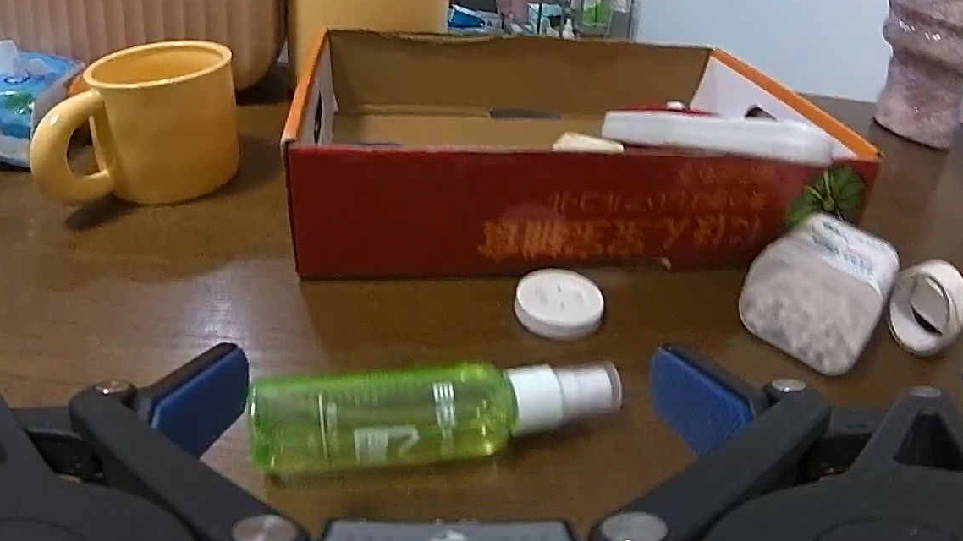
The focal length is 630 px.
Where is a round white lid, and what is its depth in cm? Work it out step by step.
Location: (559, 303)
Endpoints: (514, 296), (604, 314)
Apparent size = √((604 − 514)² + (314 − 296)²) = 92 px
Real size ≈ 4.1 cm
Distance from the camera = focal length × real size ÷ apparent size = 630 × 4.1 ÷ 92 = 28.1 cm
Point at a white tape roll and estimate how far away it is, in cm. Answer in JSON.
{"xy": [927, 307], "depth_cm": 25.5}
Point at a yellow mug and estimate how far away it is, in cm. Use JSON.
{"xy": [160, 123], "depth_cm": 32.5}
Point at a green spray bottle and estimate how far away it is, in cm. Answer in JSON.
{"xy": [380, 417], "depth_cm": 18.8}
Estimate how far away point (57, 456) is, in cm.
8.0
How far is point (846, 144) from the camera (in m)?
0.333
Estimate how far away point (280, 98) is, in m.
0.517
